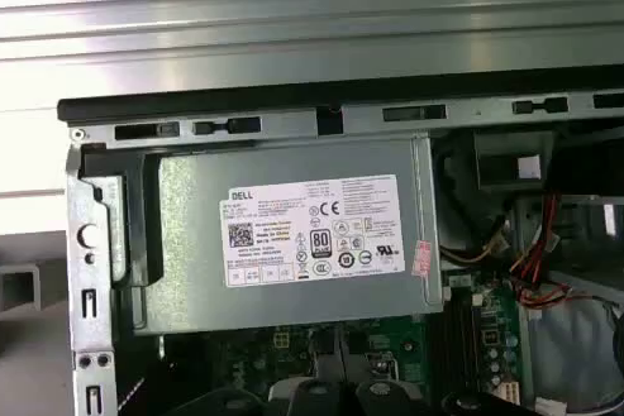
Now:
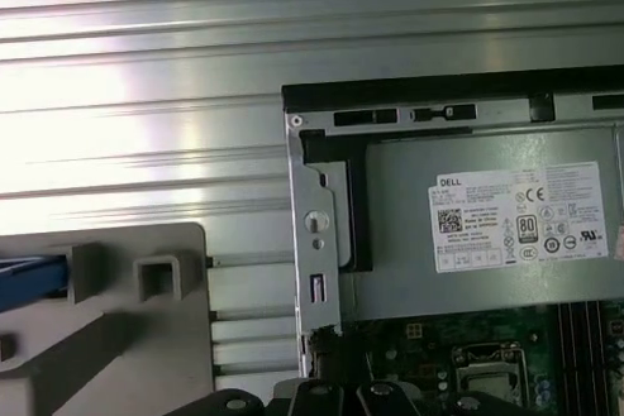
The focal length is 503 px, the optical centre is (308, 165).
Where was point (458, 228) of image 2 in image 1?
[250, 242]
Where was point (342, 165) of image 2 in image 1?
[118, 179]
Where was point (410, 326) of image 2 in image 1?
[277, 336]
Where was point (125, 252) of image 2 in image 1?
[1, 260]
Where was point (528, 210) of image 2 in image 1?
[322, 224]
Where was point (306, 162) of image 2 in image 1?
[82, 176]
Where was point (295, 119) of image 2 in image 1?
[76, 133]
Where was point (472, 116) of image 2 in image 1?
[257, 129]
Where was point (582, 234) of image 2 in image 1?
[378, 249]
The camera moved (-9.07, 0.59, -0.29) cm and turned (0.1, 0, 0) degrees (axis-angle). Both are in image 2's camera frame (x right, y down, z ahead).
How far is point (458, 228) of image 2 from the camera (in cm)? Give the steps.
Same point in image 1: (250, 242)
Lens distortion: small
Corrected for the turn = (250, 242) rotated by (-0.1, 0, 0) degrees = (250, 243)
Disparity in x = 250 - 458 = -208 px
Pixels from centre = 250 - 308 = -58 px
Depth = (focal length * move right - pixels from centre * move ahead) / disparity = (503 * (-9.07) - (-58) * (-0.29)) / (-208) = (-4562.21 - 16.82) / (-208) = -4579.03 / (-208) = 22.0 cm
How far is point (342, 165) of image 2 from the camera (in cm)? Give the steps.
Same point in image 1: (118, 179)
Lens distortion: small
Corrected for the turn = (118, 179) rotated by (-0.1, 0, 0) degrees = (118, 180)
Disparity in x = 118 - 342 = -224 px
Pixels from centre = 118 - 308 = -190 px
Depth = (focal length * move right - pixels from centre * move ahead) / disparity = (503 * (-9.07) - (-190) * (-0.29)) / (-224) = (-4562.21 - 55.1) / (-224) = -4617.31 / (-224) = 20.6 cm
